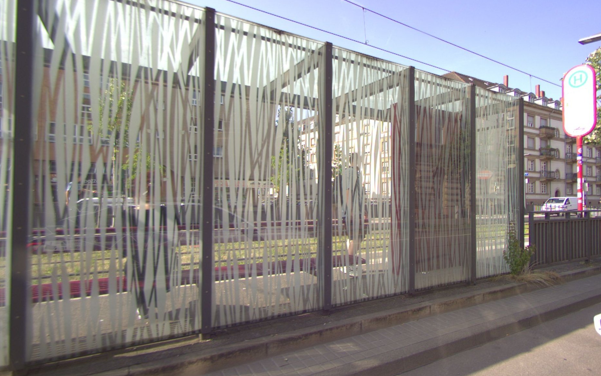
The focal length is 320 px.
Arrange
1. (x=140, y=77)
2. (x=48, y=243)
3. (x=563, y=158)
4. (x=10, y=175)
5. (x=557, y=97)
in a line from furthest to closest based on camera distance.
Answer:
(x=563, y=158)
(x=48, y=243)
(x=557, y=97)
(x=140, y=77)
(x=10, y=175)

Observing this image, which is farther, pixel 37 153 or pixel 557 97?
pixel 557 97

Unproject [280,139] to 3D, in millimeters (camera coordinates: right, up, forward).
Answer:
(-183, 431, 2960)

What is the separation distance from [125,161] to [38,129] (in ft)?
1.75

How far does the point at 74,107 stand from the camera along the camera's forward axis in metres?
2.20

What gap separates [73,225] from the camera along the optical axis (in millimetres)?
2273

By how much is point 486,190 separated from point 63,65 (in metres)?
5.07

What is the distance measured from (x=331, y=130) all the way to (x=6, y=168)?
2.56 metres

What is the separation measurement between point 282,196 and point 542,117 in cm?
6145

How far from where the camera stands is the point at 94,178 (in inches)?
89.2

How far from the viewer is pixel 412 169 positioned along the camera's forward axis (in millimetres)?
4078

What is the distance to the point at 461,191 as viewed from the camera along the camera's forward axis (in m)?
4.35

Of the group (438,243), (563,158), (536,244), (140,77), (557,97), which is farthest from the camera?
(563,158)

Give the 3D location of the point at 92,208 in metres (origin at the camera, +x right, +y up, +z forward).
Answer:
(-1.49, -0.14, 2.28)

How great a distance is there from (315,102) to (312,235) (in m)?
1.29

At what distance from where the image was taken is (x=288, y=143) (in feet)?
9.95

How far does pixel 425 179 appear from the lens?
4.18 m

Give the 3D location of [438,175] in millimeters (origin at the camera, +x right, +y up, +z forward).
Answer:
(1854, 166, 4271)

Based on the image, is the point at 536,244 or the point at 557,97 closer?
the point at 536,244

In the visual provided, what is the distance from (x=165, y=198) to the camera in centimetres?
263

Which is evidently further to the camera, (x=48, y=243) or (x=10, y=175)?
(x=48, y=243)

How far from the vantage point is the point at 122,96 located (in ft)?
7.76

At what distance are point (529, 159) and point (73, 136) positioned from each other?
5863 centimetres
